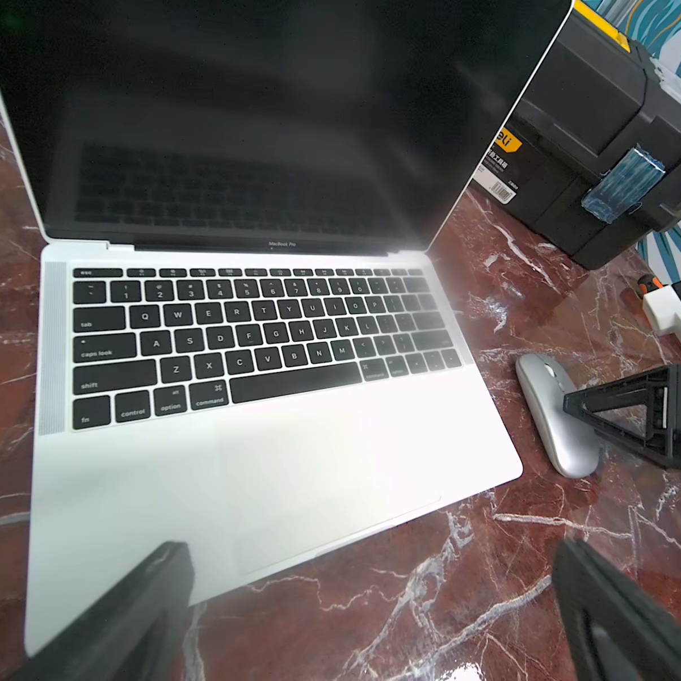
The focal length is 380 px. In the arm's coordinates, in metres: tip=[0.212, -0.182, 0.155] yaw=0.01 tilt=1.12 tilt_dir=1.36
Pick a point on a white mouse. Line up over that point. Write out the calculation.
White mouse: at (570, 438)
Where the gripper would land: (255, 587)
Gap right in the picture ≈ 0.247 m
Gap up in the picture ≈ 0.109 m
Picture right, in the arm's axes = (cos(yaw), sin(yaw)) = (cos(0.01), sin(0.01)) = (1.000, 0.010)
Picture up, in the arm's axes = (-sin(yaw), cos(yaw)) = (-0.010, 1.000)
Move = gap right × picture right + gap up × picture up = 0.247 × (1.000, 0.010) + 0.109 × (-0.010, 1.000) = (0.246, 0.111) m
Target = tip + move = (0.212, -0.182) + (0.246, 0.111) = (0.458, -0.071) m
Length of the move = √(0.246² + 0.111²) = 0.270 m
Lined up to begin with (within 0.02 m)? 0.270 ≥ 0.02, so no
